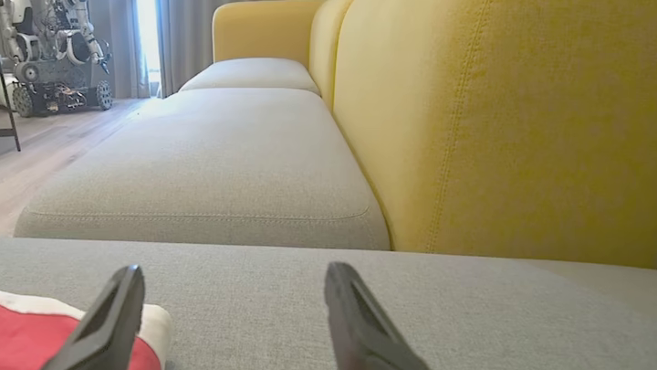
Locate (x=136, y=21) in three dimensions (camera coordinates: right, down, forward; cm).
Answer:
(-149.9, -129.6, 347.6)

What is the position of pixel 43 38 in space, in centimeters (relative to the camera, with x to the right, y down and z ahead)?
(-208.9, -110.9, 311.0)

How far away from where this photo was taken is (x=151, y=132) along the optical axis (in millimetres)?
885

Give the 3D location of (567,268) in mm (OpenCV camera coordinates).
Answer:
(225, 82, 479)

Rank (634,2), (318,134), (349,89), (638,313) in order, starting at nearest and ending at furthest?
(638,313)
(634,2)
(318,134)
(349,89)

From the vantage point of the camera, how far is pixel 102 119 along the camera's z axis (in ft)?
9.31

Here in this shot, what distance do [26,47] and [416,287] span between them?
12.261 feet

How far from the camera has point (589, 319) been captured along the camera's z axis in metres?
0.36

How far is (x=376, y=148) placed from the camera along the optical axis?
2.712ft

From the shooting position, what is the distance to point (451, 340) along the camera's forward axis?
1.012ft

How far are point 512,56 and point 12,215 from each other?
4.901ft

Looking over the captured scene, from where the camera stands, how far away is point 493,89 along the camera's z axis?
0.54 metres

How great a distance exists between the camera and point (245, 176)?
679mm

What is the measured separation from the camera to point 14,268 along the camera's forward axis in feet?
1.16

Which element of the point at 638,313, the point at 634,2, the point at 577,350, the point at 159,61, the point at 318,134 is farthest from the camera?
the point at 159,61

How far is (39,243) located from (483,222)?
0.50m

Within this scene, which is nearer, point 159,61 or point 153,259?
point 153,259

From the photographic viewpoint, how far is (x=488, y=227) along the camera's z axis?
1.911 feet

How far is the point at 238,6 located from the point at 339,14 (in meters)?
1.38

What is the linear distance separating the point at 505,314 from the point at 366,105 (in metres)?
0.67

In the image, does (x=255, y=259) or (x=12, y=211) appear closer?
(x=255, y=259)

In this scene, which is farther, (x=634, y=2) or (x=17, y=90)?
(x=17, y=90)

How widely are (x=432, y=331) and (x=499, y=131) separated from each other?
300 millimetres
